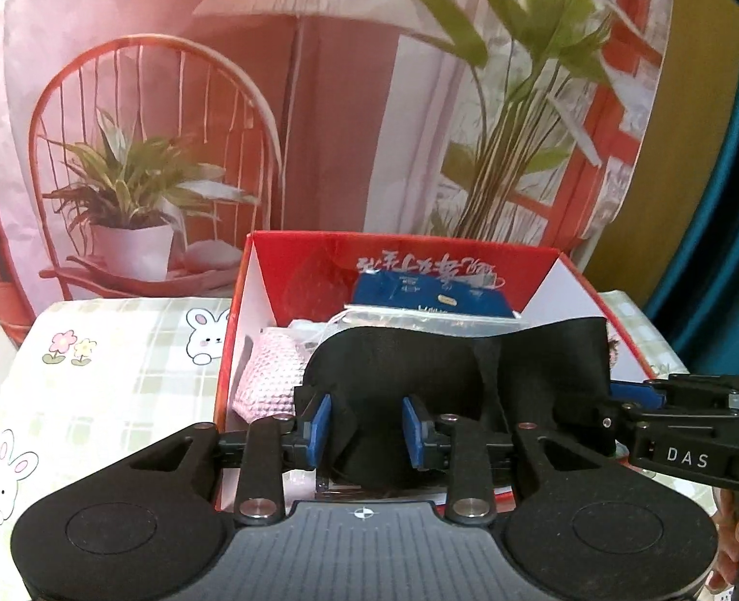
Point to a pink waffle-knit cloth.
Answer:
(270, 376)

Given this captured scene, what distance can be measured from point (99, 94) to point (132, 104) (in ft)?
0.175

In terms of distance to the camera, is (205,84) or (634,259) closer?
(205,84)

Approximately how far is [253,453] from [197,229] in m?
0.408

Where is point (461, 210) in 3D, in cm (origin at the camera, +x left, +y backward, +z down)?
(-12.7, -48.2, -12.5)

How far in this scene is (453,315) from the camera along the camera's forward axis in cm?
26.6

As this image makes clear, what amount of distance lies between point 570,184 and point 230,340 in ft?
1.600

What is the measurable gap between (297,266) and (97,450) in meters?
0.242

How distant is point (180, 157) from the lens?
35.3 cm

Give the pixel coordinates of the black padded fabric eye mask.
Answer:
(420, 376)

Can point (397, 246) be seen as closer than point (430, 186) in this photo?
Yes

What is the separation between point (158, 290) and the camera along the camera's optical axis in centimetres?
44.9

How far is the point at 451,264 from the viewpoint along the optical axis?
12.58 inches

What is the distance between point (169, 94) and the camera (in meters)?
0.304

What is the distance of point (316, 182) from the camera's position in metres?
0.412

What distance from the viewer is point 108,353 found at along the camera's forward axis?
30.6cm

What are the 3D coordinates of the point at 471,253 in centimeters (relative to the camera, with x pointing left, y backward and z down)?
(-9.1, -31.5, -4.2)

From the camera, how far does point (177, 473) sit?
0.064 meters

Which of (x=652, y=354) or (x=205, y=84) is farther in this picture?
(x=652, y=354)
